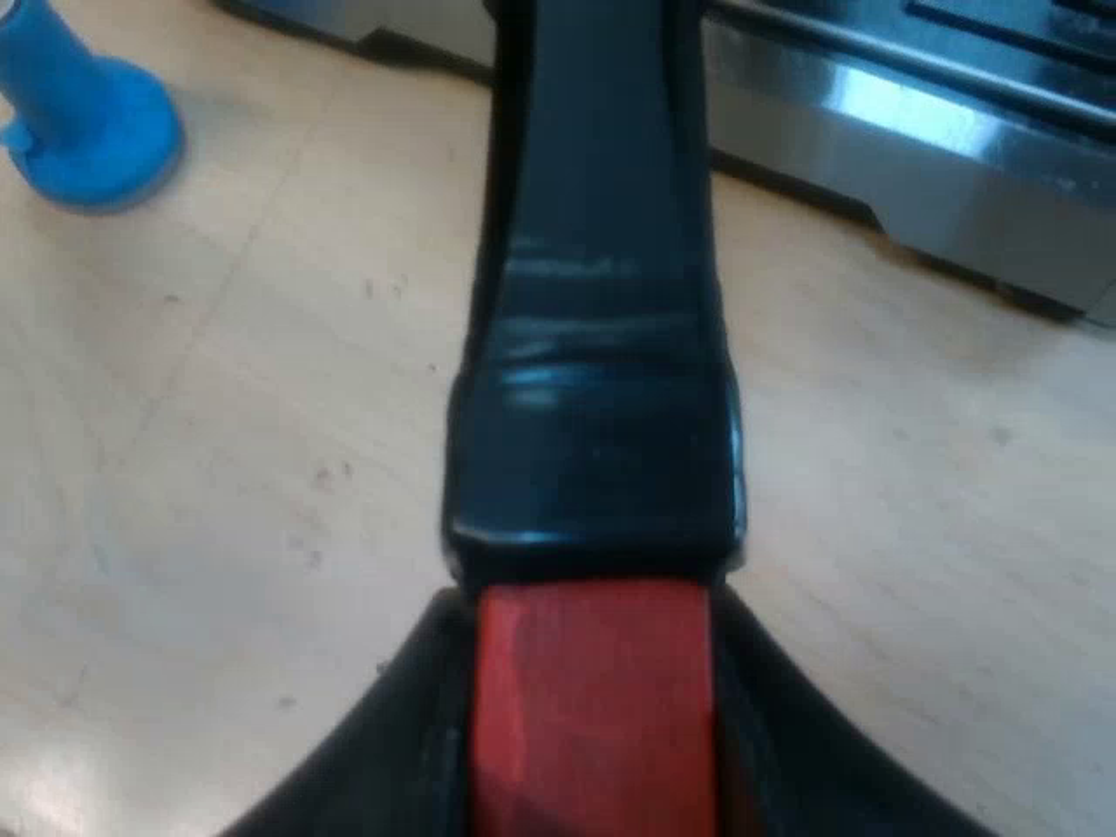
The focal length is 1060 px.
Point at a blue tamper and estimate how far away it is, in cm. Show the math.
Location: (79, 115)
Opposite edges: (25, 178), (111, 58)
Size in pixels = √((111 − 25)² + (178 − 58)²) = 148 px
Real size ≈ 4.7 cm
Distance from the camera = focal length × real size / size in pixels = 1060 × 4.7 / 148 = 33.7 cm
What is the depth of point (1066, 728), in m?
0.277
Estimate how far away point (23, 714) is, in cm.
29.1
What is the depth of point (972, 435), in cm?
30.5
